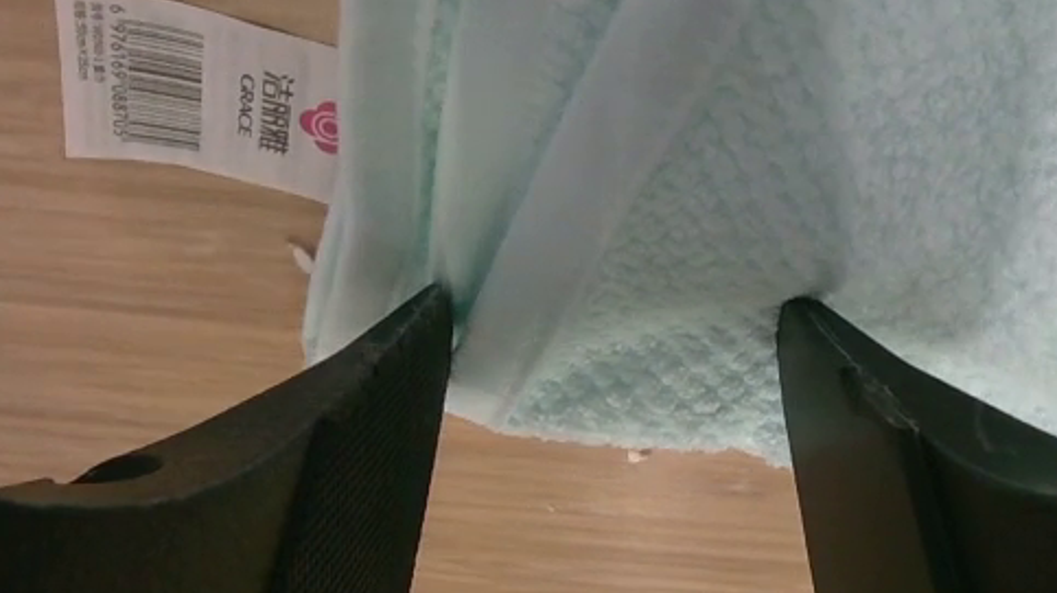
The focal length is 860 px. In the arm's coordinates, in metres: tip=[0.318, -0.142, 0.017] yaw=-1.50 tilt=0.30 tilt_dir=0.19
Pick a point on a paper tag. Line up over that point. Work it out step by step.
Paper tag: pixel (169, 82)
Spot straight below the gripper: (621, 313)
Error right in the image ~ -0.070 m
Error up in the image ~ 0.039 m
Image right, in the arm's axes = (cos(yaw), sin(yaw)) = (cos(-1.50), sin(-1.50)) = (0.071, -0.997)
Image up, in the arm's axes = (-sin(yaw), cos(yaw)) = (0.997, 0.071)
Move = error right * image right + error up * image up = -0.070 * (0.071, -0.997) + 0.039 * (0.997, 0.071) = (0.034, 0.073) m
Goal = tip + move = (0.318, -0.142) + (0.034, 0.073) = (0.352, -0.069) m
Distance to move = sqrt(0.034**2 + 0.073**2) = 0.081 m
Lined up before the move (within 0.02 m)? 0.081 >= 0.02, so no
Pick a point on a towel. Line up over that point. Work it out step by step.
Towel: pixel (968, 66)
Spot straight below the gripper: (621, 313)
Error right in the image ~ 0.050 m
Error up in the image ~ 0.048 m
Image right, in the arm's axes = (cos(yaw), sin(yaw)) = (cos(-1.50), sin(-1.50)) = (0.071, -0.997)
Image up, in the arm's axes = (-sin(yaw), cos(yaw)) = (0.997, 0.071)
Move = error right * image right + error up * image up = 0.050 * (0.071, -0.997) + 0.048 * (0.997, 0.071) = (0.051, -0.046) m
Goal = tip + move = (0.318, -0.142) + (0.051, -0.046) = (0.369, -0.188) m
Distance to move = sqrt(0.051**2 + (-0.046)**2) = 0.069 m
Lined up before the move (within 0.02 m)? 0.069 >= 0.02, so no
